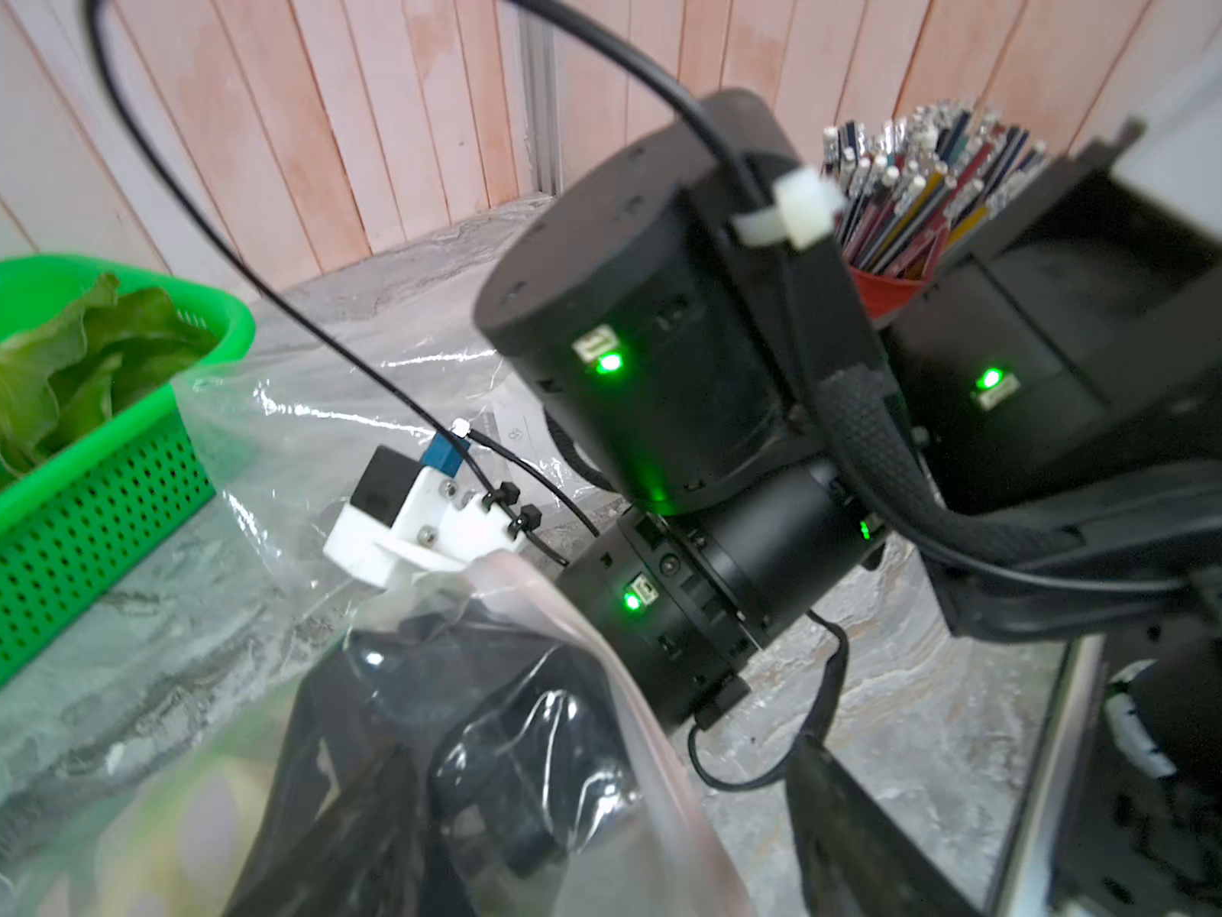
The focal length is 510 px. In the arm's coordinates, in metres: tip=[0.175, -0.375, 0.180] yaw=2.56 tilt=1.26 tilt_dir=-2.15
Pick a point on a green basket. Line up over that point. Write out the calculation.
Green basket: at (17, 568)
Going straight down, the gripper lands at: (605, 903)
Gap right in the image ≈ -0.285 m
Gap up in the image ≈ 0.113 m
Image right, in the arm's axes = (cos(yaw), sin(yaw)) = (cos(2.56), sin(2.56)) = (-0.836, 0.549)
Image up, in the arm's axes = (-sin(yaw), cos(yaw)) = (-0.549, -0.836)
Move = gap right × image right + gap up × image up = -0.285 × (-0.836, 0.549) + 0.113 × (-0.549, -0.836) = (0.176, -0.251) m
New position = tip + move = (0.175, -0.375) + (0.176, -0.251) = (0.351, -0.626) m
Distance to move = √(0.176² + (-0.251)²) = 0.307 m
Lined up before the move (within 0.02 m)? 0.307 ≥ 0.02, so no
